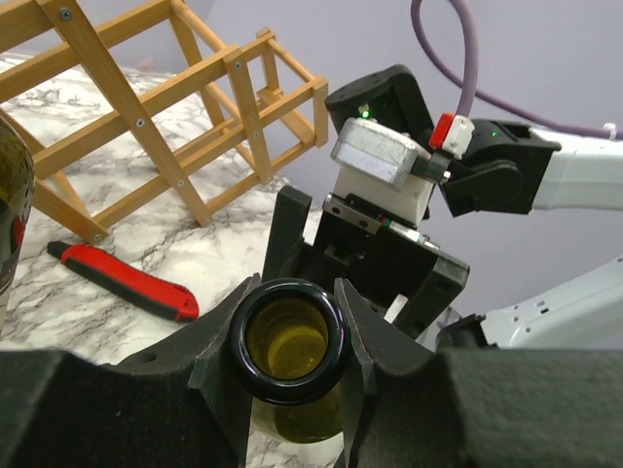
Compute the depth difference, the spot at pixel (x=528, y=91) minus the spot at pixel (x=370, y=105).
Roughly 285 millimeters.

what is distance between the spot at pixel (x=370, y=105) and the spot at pixel (x=405, y=322)
Roughly 152 millimeters.

I need to know if the spot at pixel (x=405, y=322) is closer than 200 millimeters to the camera.
No.

How far is the spot at pixel (x=253, y=182) from me, looking through this camera?
Roughly 551 millimeters.

Find the depth of the spot at pixel (x=344, y=245).
Roughly 274 millimeters.

Is the spot at pixel (x=494, y=276) nearer the camera than the spot at pixel (x=207, y=339) is?
No.

Give an estimate of the distance between the spot at pixel (x=494, y=276) and the spot at pixel (x=528, y=91).
Roughly 324 millimeters.

